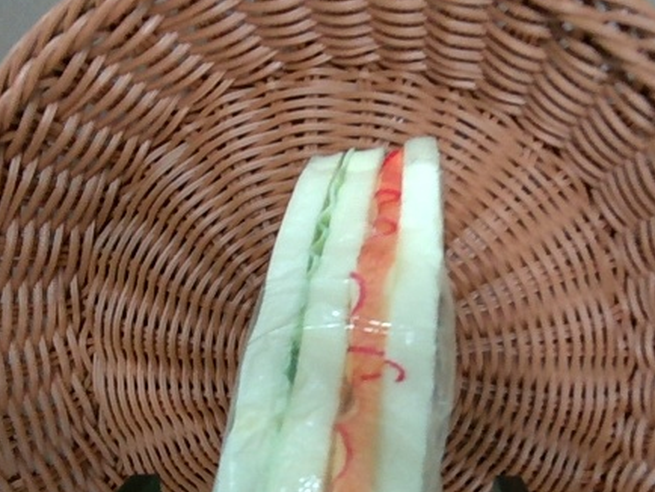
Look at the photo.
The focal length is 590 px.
### What distance is the basket near 71,233 from the camera at? I need it in cm.
23.7

### Please tell me the depth of the sandwich near 356,382 as seen from the camera. I need it in cm.
14.0

### the depth at the spot at 240,420? I need it in cm.
14.0

### what is distance of the spot at 562,44 to the camera
I need it in cm.
17.5

### What is the depth value of the spot at 92,316? I need it in cm.
24.5

### Calculate the distance from the sandwich near 356,382 to the basket near 71,233. I need it in cm.
14.9

